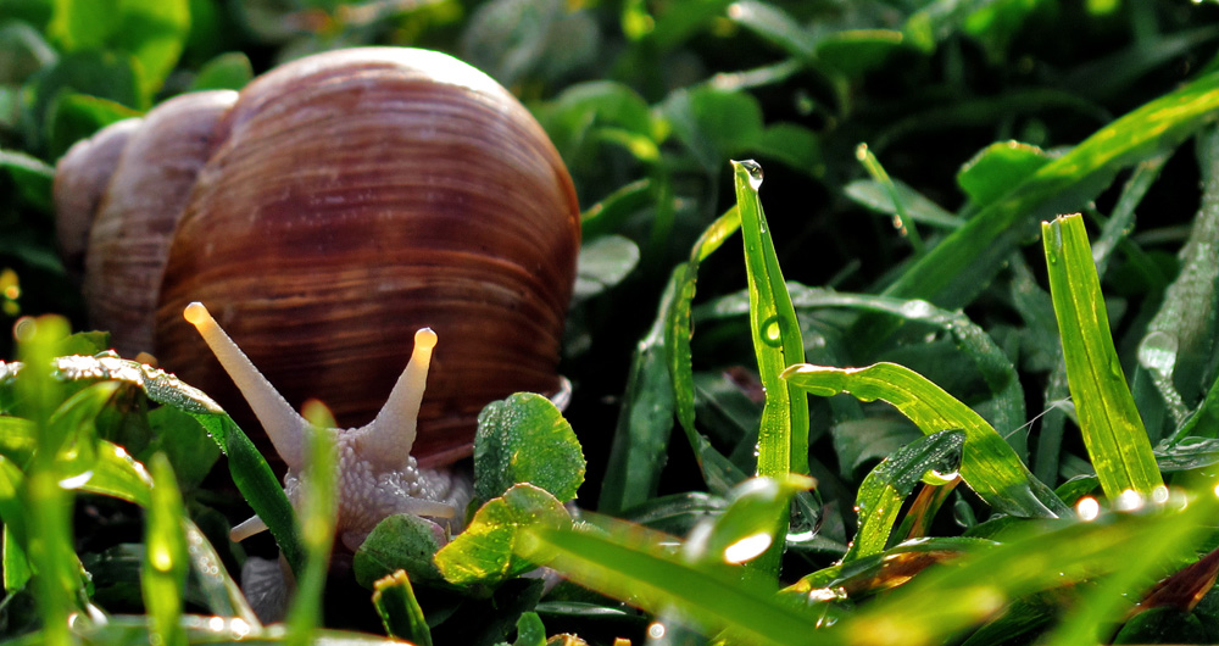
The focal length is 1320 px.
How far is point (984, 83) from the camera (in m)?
0.147
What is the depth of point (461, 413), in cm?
10.7
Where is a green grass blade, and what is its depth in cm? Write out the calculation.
Location: (773, 347)
Edge pixels: (751, 161), (777, 571)
Apparent span = √((777 - 751)² + (571 - 161)²) = 411 px
Real span ≈ 2.7 cm
Depth = focal length · real span / apparent span = 1320 · 2.7 / 411 = 8.7 cm
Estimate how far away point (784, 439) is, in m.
0.087
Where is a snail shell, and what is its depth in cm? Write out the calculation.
Location: (340, 234)
Edge pixels: (59, 205), (574, 260)
Apparent span = √((574 - 59)² + (260 - 205)²) = 518 px
Real span ≈ 4.3 cm
Depth = focal length · real span / apparent span = 1320 · 4.3 / 518 = 11.0 cm
